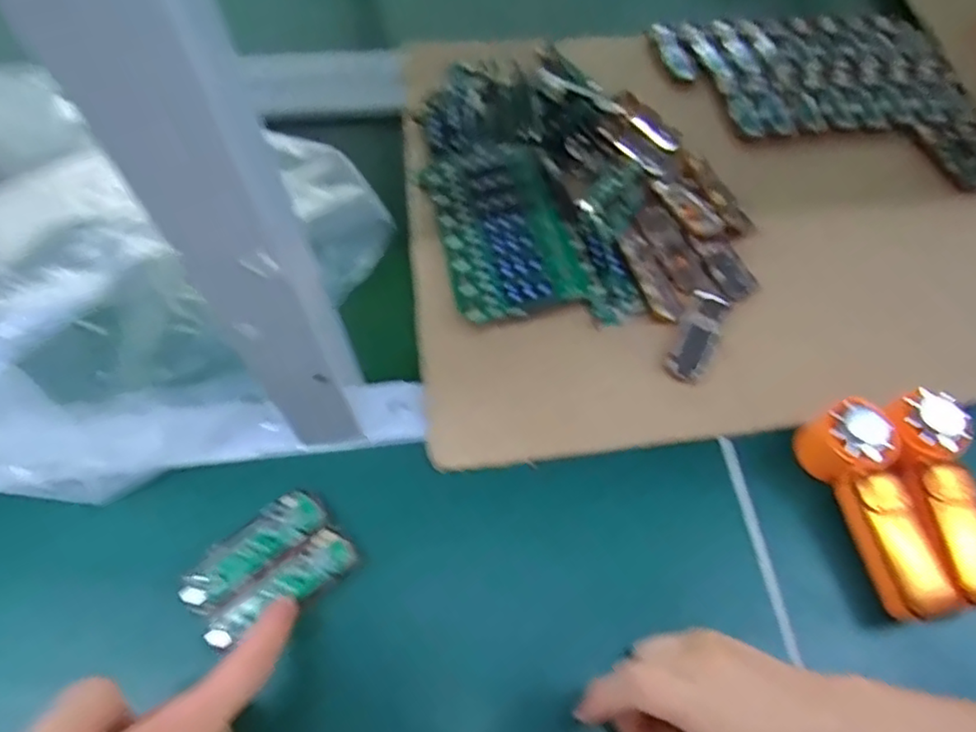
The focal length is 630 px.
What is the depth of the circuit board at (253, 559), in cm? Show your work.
Edges: (183, 603), (318, 498)
Real size ≈ 10.0 cm
Size in pixels = √((318 - 183)² + (603 - 498)²) = 171 px
Distance from the camera = focal length × real size / size in pixels = 630 × 10.0 / 171 = 36.8 cm
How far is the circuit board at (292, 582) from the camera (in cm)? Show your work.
Edges: (212, 648), (347, 539)
Real size ≈ 9.9 cm
Size in pixels = √((347 - 212)² + (648 - 539)²) = 174 px
Distance from the camera = focal length × real size / size in pixels = 630 × 9.9 / 174 = 35.8 cm
